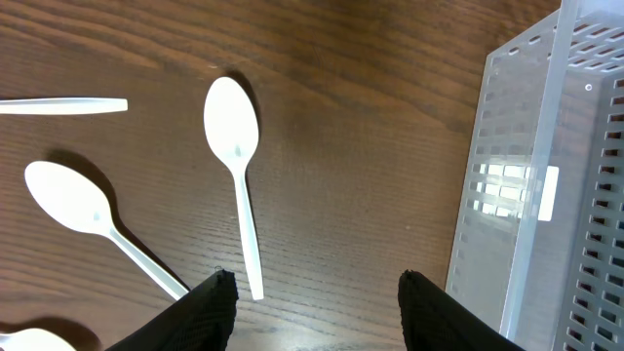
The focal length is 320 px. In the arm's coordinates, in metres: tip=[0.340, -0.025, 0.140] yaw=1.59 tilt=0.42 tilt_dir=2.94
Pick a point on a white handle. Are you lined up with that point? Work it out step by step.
White handle: at (57, 105)
Going straight down, the gripper lands at: (295, 209)
Gap right in the image ≈ -0.172 m
Gap up in the image ≈ 0.076 m
Image right, in the arm's axes = (cos(yaw), sin(yaw)) = (cos(1.59), sin(1.59)) = (-0.019, 1.000)
Image up, in the arm's axes = (-sin(yaw), cos(yaw)) = (-1.000, -0.019)
Move = gap right × image right + gap up × image up = -0.172 × (-0.019, 1.000) + 0.076 × (-1.000, -0.019) = (-0.073, -0.173) m
Goal = tip + move = (0.340, -0.025) + (-0.073, -0.173) = (0.267, -0.198) m
Length of the move = √((-0.073)² + (-0.173)²) = 0.188 m
Lined up (within 0.02 m)? 0.188 ≥ 0.02, so no
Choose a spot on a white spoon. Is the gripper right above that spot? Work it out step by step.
White spoon: at (230, 122)
Going straight down, the gripper lands at: (295, 209)
Gap right in the image ≈ -0.048 m
Gap up in the image ≈ 0.066 m
Image right, in the arm's axes = (cos(yaw), sin(yaw)) = (cos(1.59), sin(1.59)) = (-0.019, 1.000)
Image up, in the arm's axes = (-sin(yaw), cos(yaw)) = (-1.000, -0.019)
Move = gap right × image right + gap up × image up = -0.048 × (-0.019, 1.000) + 0.066 × (-1.000, -0.019) = (-0.065, -0.049) m
Goal = tip + move = (0.340, -0.025) + (-0.065, -0.049) = (0.275, -0.074) m
Length of the move = √((-0.065)² + (-0.049)²) = 0.081 m
Lined up (within 0.02 m)? 0.081 ≥ 0.02, so no
